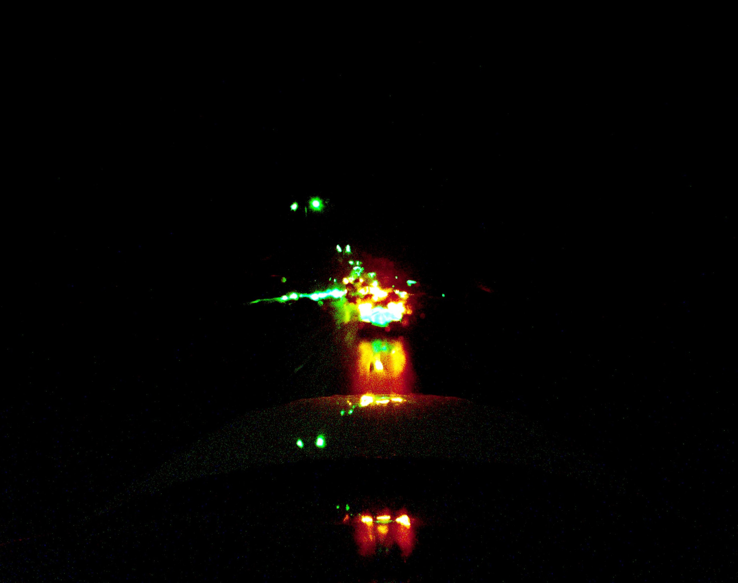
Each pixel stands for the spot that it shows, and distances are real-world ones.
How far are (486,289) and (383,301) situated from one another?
18846mm

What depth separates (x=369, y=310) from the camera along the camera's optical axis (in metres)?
9.91

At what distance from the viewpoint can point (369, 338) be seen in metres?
8.48

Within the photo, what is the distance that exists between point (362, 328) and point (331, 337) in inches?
53.5

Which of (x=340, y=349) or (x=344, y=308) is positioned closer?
(x=340, y=349)

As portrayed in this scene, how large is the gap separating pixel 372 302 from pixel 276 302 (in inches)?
426

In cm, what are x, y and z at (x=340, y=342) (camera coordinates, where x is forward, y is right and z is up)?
(788, -97, -150)

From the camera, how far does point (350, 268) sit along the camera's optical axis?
57.9 meters

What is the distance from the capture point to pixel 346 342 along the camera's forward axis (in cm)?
791

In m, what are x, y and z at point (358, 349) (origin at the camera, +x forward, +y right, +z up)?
(6.99, -0.41, -1.49)

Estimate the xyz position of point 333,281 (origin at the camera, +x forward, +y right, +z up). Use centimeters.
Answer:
(5760, -840, 169)

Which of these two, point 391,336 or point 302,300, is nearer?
point 391,336

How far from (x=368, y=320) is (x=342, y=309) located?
4823 centimetres

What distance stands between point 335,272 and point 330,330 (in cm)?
4799

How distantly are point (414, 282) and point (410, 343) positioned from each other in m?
47.6

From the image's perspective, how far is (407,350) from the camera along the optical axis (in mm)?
6758

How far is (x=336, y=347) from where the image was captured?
7351 mm

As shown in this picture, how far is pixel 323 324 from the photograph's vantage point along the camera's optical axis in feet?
40.1

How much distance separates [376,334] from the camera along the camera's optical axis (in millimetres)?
9364

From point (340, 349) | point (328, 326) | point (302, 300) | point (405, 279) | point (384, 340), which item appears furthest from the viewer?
point (405, 279)

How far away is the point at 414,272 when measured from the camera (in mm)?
54510

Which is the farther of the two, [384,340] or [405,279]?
[405,279]

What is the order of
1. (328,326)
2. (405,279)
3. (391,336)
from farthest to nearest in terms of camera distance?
(405,279) → (328,326) → (391,336)
